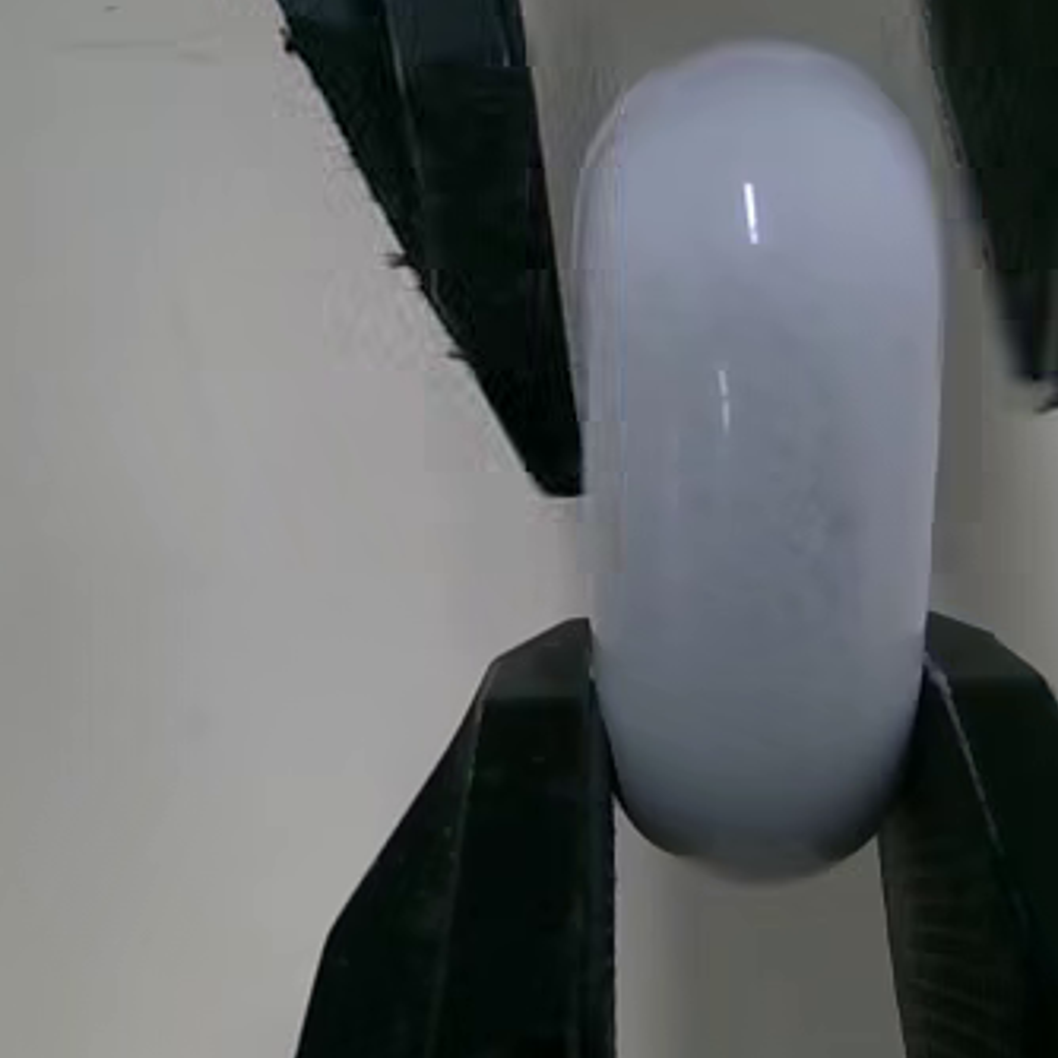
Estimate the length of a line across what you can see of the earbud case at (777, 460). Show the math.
Actual size ≈ 2.1 cm
Endpoints: (584, 460), (936, 460)
Apparent size = 936 - 584 = 352 px
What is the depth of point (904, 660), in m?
0.07
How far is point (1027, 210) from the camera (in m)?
0.08
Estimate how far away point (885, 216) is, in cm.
7.1
